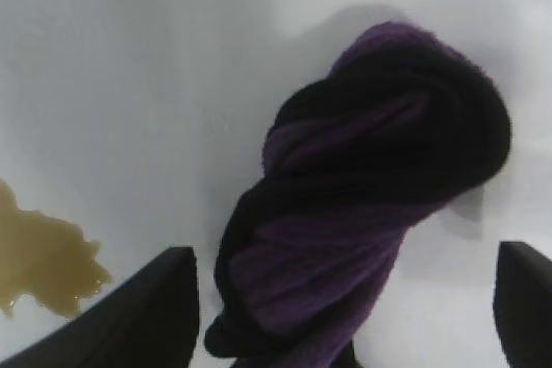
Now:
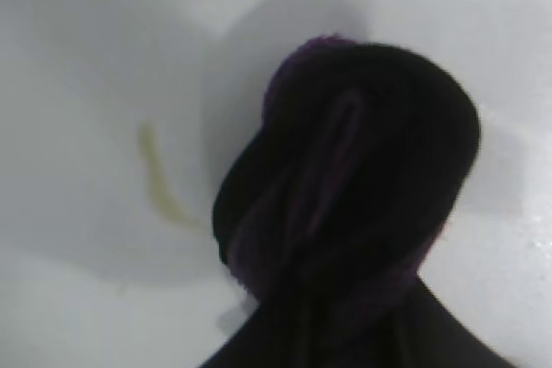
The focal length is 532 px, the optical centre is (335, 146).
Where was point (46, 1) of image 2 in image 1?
out of view
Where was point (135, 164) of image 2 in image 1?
out of view
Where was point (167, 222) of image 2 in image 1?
out of view
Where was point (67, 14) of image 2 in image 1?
out of view
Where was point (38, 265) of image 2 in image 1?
out of view
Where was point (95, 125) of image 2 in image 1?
out of view
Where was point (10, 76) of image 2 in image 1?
out of view
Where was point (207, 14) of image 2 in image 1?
out of view
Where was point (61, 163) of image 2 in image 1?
out of view
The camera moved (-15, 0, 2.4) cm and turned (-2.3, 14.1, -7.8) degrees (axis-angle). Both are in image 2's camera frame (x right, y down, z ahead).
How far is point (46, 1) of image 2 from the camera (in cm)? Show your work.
Match in image 1: out of view, so can't triangulate
Depth by eye ≈ 12.3 cm
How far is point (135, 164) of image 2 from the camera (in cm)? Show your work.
Match in image 1: out of view, so can't triangulate
Depth by eye ≈ 13.3 cm
